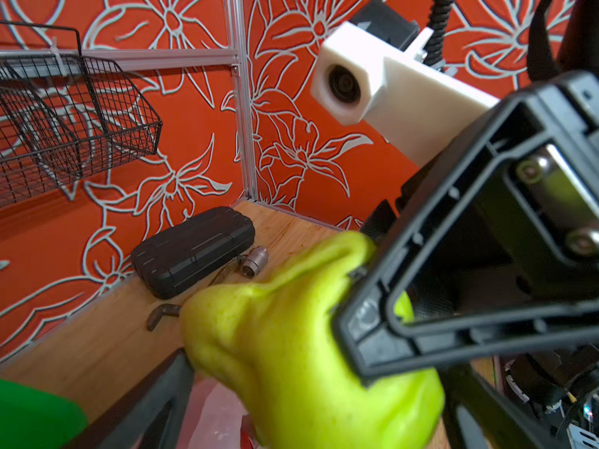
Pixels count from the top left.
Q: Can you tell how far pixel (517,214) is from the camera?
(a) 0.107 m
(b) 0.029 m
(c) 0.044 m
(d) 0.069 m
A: d
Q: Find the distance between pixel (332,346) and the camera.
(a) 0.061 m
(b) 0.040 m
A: a
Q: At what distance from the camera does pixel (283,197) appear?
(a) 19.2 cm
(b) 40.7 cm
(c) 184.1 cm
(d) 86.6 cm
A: d
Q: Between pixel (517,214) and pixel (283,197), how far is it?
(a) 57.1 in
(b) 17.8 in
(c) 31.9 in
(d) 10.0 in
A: c
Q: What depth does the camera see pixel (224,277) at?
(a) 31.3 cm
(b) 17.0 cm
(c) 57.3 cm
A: c
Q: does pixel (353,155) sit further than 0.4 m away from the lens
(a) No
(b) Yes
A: b
